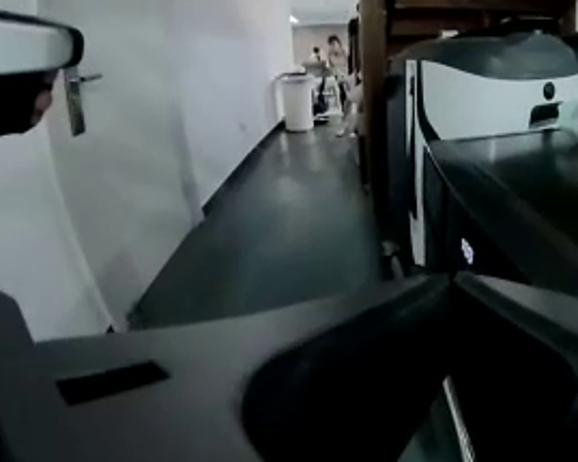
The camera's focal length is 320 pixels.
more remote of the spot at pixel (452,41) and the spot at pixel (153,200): the spot at pixel (153,200)
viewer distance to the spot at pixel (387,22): 5.4 feet
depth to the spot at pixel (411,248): 4.0 feet
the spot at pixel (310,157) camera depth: 11.4 feet
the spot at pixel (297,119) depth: 15.4 feet
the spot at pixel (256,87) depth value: 12.4 feet
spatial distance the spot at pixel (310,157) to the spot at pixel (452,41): 9.0 feet
